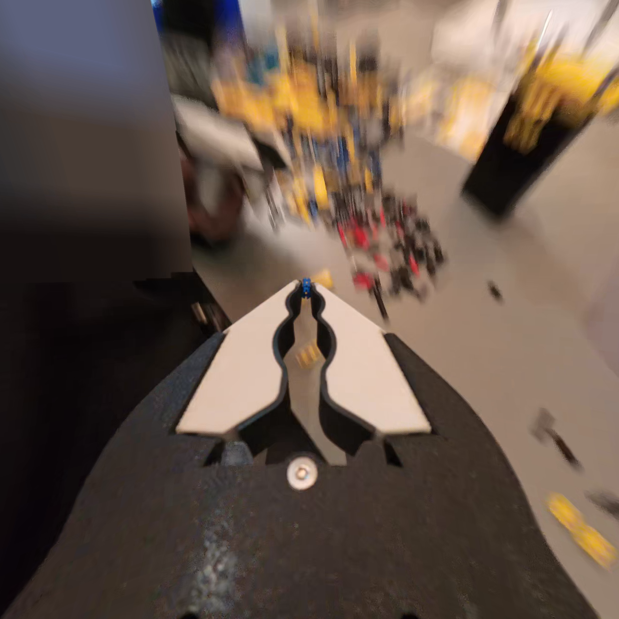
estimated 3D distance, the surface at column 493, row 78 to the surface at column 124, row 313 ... 54.2 centimetres.
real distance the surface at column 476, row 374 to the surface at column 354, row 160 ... 27.3 centimetres.
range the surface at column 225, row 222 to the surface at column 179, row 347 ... 14.5 centimetres.
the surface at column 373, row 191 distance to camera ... 30.6 centimetres.
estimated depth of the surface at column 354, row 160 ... 32.0 centimetres.
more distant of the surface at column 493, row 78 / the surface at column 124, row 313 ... The surface at column 493, row 78.
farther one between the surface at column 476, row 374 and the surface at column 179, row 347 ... The surface at column 179, row 347.
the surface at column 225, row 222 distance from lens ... 26.8 centimetres.
